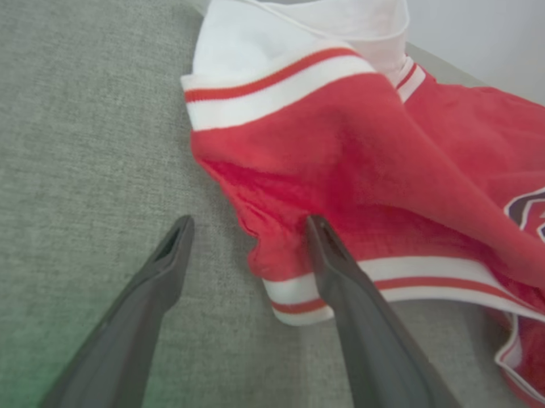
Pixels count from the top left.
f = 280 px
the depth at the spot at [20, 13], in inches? 4.1 inches
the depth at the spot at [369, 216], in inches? 4.2 inches
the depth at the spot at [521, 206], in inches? 5.3 inches
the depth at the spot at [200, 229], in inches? 3.9 inches
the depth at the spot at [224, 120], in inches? 3.7 inches
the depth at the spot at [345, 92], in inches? 3.3 inches
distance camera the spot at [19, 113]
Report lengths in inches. 3.4 inches
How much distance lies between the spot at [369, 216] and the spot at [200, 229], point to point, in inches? 2.5 inches
